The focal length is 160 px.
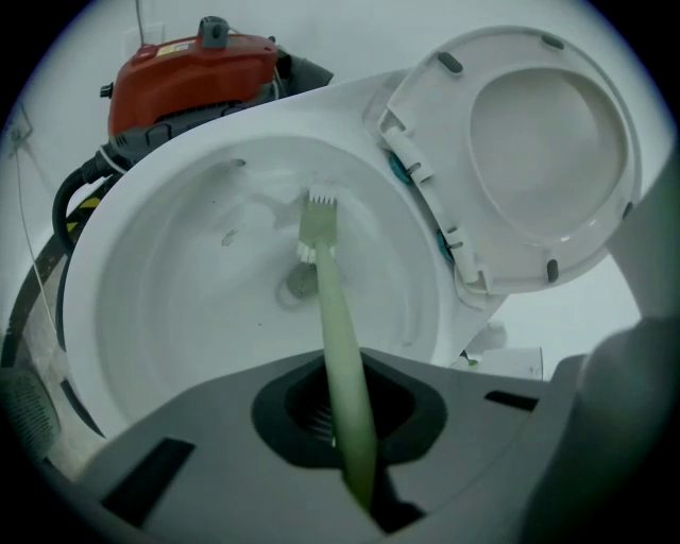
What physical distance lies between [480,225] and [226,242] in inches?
13.26

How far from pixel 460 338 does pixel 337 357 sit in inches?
9.08

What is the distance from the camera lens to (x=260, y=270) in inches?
8.99

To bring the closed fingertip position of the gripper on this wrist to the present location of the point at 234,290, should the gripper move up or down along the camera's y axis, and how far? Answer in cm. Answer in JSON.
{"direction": "up", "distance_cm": 2.9}

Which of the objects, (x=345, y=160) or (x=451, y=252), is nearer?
(x=345, y=160)

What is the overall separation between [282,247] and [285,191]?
8.5cm

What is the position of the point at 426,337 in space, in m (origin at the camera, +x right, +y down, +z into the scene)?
(0.122, 0.094, 0.208)

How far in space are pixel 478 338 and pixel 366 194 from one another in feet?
3.766

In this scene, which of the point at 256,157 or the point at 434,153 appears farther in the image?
the point at 434,153

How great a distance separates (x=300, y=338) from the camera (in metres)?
0.256

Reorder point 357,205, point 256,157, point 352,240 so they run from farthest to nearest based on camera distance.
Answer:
point 352,240 > point 357,205 > point 256,157

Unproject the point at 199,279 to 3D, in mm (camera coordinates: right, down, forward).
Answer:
(-172, 9, 155)

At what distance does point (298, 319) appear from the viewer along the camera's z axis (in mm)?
277

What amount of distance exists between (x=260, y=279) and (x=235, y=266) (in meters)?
0.050

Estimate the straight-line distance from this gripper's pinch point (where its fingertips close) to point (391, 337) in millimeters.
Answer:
166

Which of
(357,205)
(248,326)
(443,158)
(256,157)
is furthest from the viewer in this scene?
(357,205)

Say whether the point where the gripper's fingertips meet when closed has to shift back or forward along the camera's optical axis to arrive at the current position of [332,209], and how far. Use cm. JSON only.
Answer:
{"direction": "forward", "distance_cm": 6.8}

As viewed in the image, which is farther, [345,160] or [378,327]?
[378,327]

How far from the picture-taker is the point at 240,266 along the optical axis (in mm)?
197

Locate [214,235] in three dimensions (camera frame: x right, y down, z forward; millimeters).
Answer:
(-147, -43, 152)

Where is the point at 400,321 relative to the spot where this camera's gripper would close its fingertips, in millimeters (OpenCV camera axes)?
(87, 27, 141)

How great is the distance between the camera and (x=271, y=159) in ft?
0.495

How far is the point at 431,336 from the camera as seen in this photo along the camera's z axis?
202 mm

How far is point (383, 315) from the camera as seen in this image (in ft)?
0.872

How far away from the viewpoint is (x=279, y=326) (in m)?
0.248

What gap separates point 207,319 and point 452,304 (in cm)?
35.9

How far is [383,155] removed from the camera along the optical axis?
20.5cm
